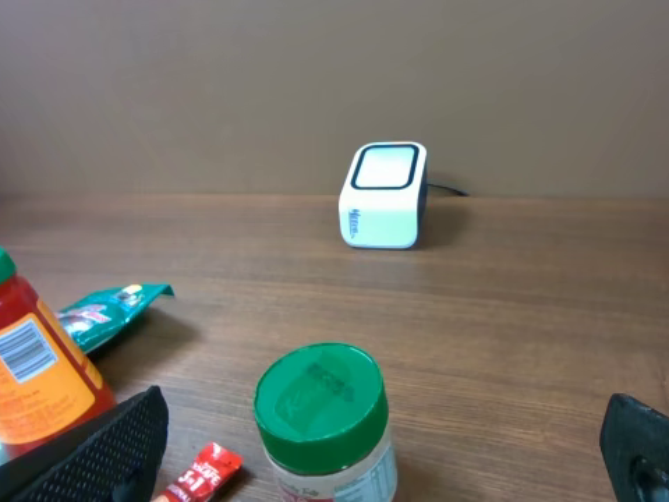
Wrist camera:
If an ultrasonic sensor beside the lens pinged both, which echo would return first: the jar lid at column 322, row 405 or the green packet at column 105, row 311? -> The jar lid.
Hauling the barcode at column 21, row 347 over to the jar lid, which side of the barcode is the leading side, right or left? -> Right.
Judging sizes from this photo as if everything were the same distance away, would you underestimate or overestimate the size of the green packet at column 105, row 311 relative to the jar lid? -> Underestimate.
If the hand sits mid-frame, which side of it, right or left, has less room to spare because of the green packet at column 105, row 311? -> Left.
From the camera's view, which side of the jar lid should I push, left or right, to slide it away from the barcode? -> Left.
